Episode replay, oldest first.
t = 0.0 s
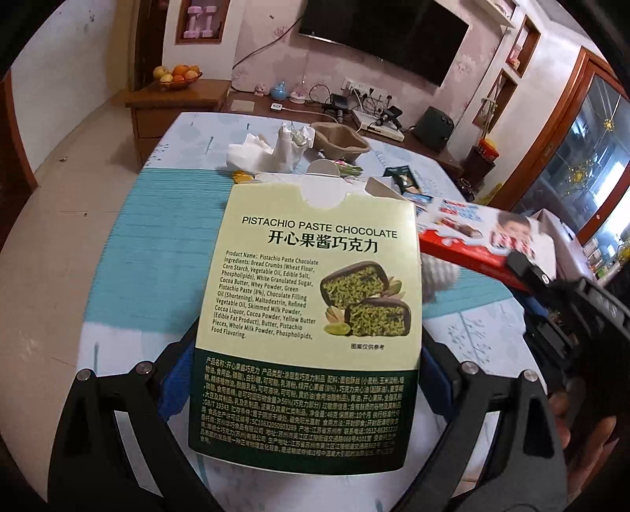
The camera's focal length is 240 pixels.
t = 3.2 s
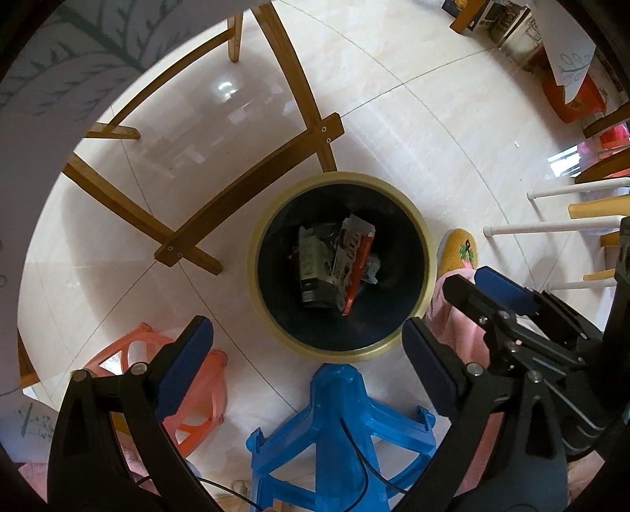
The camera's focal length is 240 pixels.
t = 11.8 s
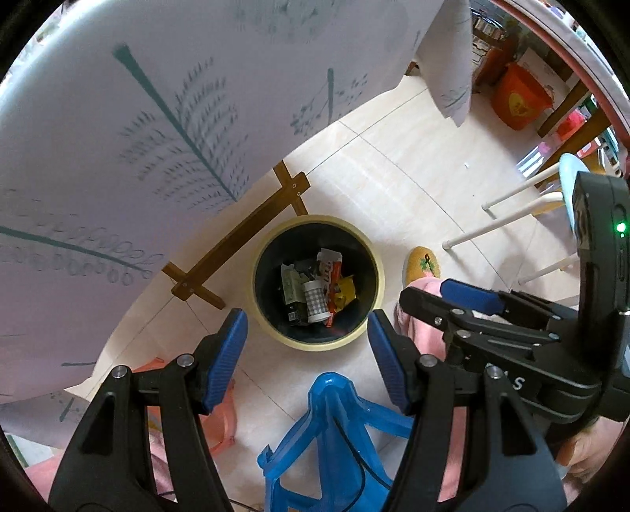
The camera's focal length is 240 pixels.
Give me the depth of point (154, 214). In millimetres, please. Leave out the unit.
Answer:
117
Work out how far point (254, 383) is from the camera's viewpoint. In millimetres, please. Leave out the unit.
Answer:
619
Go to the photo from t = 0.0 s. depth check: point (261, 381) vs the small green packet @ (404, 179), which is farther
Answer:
small green packet @ (404, 179)
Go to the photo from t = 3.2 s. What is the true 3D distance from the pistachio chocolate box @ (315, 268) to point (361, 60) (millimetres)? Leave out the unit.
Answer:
686
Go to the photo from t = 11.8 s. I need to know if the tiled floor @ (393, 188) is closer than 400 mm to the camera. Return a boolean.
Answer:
False
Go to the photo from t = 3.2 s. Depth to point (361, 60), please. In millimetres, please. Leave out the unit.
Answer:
603
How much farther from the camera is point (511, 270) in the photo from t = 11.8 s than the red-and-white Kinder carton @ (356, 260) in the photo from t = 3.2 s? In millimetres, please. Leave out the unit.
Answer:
272
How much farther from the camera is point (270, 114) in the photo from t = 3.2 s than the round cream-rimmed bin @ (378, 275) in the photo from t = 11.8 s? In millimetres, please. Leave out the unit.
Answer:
216
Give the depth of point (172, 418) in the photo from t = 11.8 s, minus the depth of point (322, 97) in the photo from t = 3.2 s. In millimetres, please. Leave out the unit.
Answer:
-554
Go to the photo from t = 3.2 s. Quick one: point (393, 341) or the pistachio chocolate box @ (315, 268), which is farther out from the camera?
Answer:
pistachio chocolate box @ (315, 268)
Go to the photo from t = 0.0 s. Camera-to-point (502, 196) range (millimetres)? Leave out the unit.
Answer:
1743
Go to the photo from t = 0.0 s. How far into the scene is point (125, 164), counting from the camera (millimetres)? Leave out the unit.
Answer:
1211
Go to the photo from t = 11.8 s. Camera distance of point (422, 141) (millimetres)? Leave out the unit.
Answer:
837
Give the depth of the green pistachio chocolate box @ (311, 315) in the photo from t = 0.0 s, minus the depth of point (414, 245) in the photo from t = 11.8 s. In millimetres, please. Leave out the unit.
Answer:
-638
